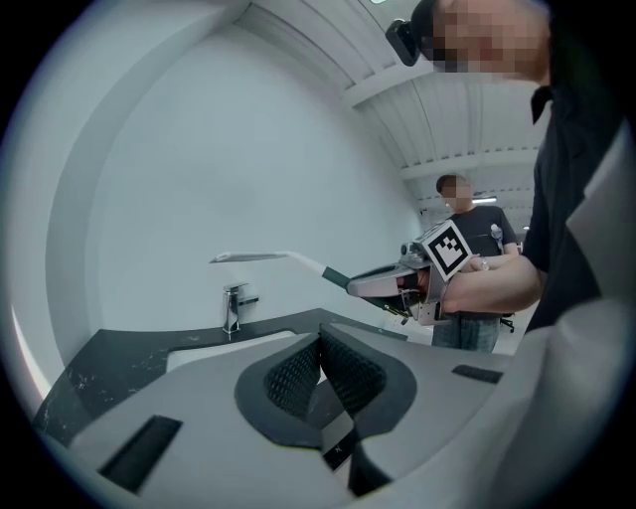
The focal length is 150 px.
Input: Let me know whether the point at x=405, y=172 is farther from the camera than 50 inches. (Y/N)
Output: Y
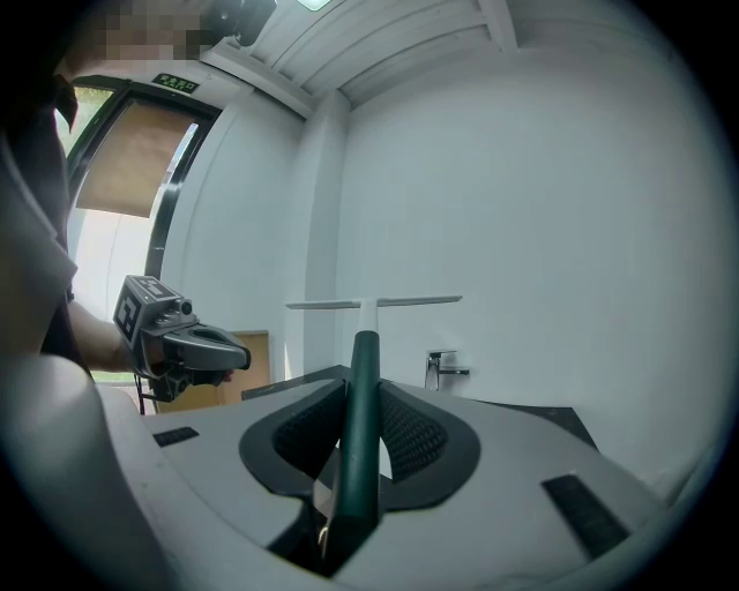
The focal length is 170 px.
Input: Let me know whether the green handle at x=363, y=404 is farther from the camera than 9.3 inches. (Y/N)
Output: N
